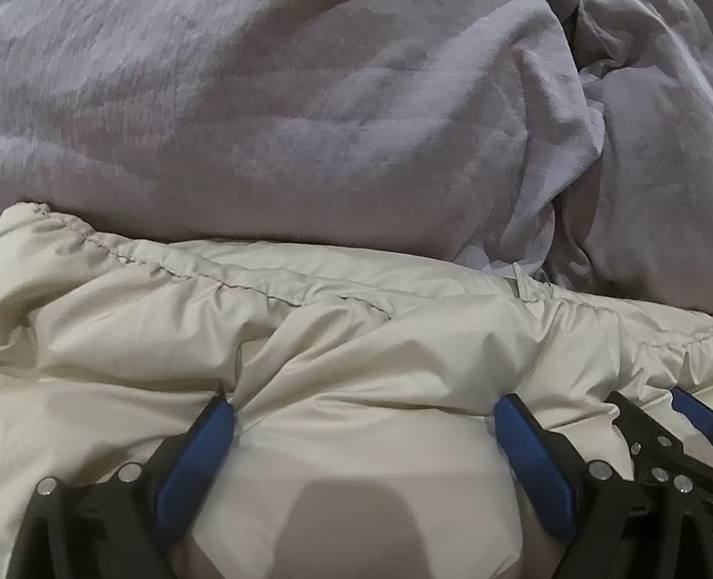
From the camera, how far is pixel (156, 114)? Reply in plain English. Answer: From the lens, pixel (156, 114) is about 9.3 cm away.
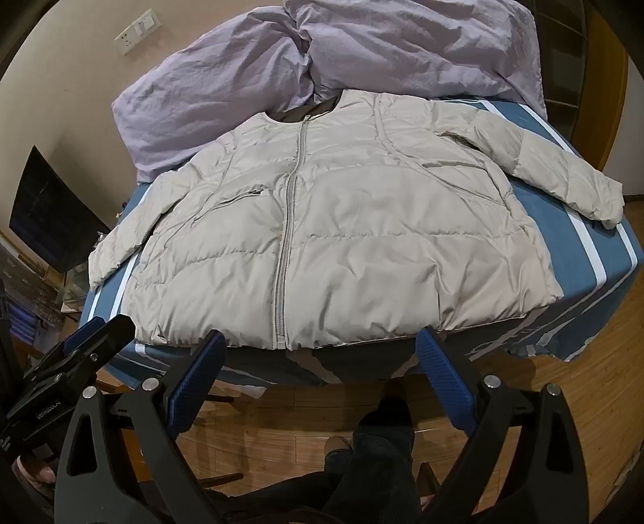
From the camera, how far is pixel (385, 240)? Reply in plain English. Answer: From the lens, pixel (385, 240) is about 22.8 cm away.
